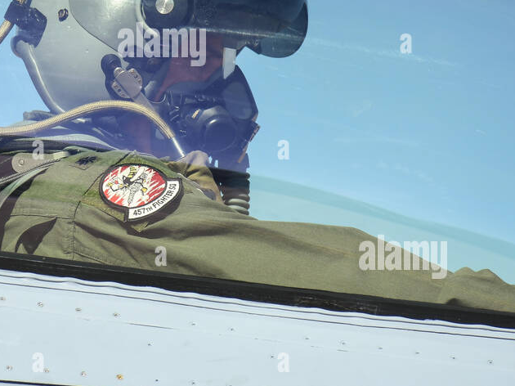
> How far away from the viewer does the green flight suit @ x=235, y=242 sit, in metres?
around 0.964 m
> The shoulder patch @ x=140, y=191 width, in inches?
around 3.2 in
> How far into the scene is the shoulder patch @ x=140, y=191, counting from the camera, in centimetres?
around 98.8 cm
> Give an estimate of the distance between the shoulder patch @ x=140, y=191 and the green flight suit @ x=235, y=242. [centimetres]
around 10.8 cm
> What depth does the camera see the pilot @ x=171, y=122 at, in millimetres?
around 1095 mm
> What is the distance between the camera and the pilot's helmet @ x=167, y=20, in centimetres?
around 111.6 cm
